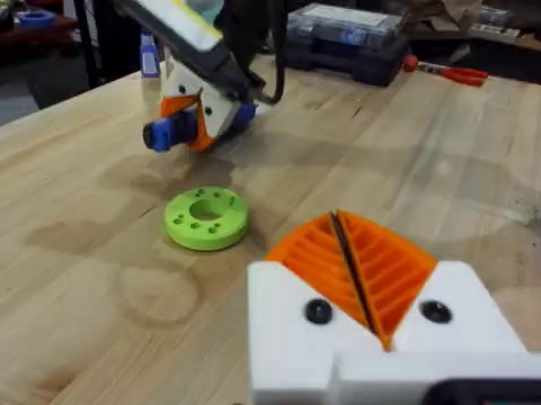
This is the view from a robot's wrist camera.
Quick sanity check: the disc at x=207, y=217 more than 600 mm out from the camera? no
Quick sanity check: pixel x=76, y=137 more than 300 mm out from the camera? yes
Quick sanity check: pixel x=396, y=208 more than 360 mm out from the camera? yes
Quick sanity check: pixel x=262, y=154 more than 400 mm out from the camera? yes
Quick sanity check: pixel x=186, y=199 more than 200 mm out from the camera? yes
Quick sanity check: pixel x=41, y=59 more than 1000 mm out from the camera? yes
